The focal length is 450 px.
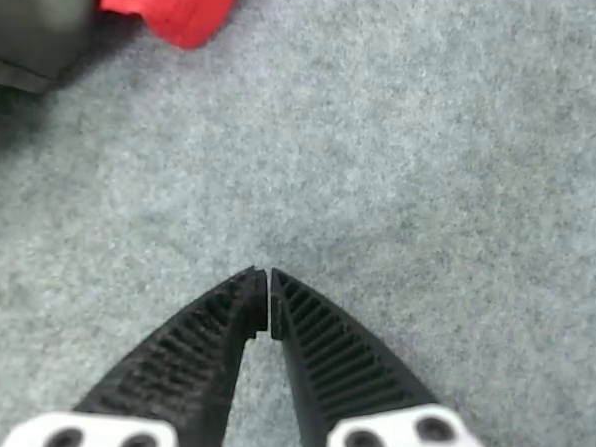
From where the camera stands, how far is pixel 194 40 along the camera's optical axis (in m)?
0.132

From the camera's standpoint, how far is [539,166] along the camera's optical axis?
142 millimetres

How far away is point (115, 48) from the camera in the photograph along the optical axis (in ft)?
0.451

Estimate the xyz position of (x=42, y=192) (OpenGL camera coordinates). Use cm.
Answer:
(-7.6, 0.9, -13.4)

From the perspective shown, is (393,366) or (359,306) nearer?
(393,366)

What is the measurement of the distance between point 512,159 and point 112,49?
0.127 metres

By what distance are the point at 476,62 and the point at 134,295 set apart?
0.127 m

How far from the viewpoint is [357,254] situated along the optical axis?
137 mm

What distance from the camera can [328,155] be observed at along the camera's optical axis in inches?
5.47

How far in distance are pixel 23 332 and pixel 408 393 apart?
0.112 m

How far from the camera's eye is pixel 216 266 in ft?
0.444

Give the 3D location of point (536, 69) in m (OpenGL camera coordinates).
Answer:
(0.075, 0.048, -0.144)

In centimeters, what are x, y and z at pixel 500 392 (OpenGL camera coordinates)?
(6.0, -5.0, -13.6)

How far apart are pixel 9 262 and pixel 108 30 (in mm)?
75

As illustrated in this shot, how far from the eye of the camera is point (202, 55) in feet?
0.455

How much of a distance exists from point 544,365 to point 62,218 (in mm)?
150

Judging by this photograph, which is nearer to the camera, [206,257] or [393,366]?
[393,366]

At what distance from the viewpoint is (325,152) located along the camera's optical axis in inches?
5.47

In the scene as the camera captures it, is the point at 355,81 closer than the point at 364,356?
No

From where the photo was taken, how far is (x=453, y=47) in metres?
0.143

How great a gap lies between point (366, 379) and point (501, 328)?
6.9 cm
